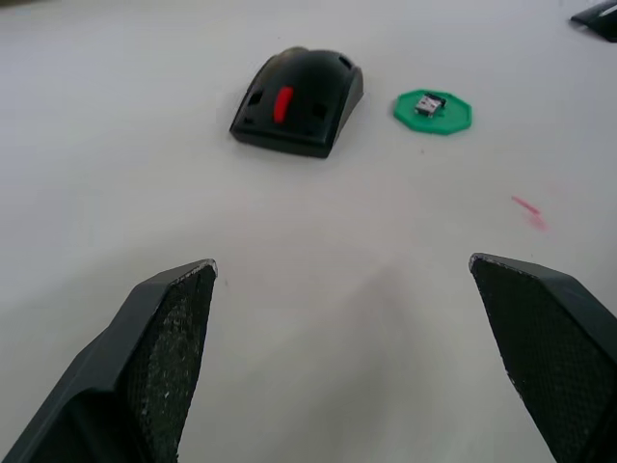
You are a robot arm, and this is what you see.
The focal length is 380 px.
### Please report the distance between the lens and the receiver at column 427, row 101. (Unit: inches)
9.1in

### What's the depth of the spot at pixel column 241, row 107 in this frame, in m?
0.219m

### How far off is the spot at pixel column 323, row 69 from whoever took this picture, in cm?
21.5cm

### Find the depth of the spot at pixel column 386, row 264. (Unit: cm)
15.2cm

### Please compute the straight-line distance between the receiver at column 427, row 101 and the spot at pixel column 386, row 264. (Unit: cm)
12.8cm

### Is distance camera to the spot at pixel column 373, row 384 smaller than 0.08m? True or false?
false

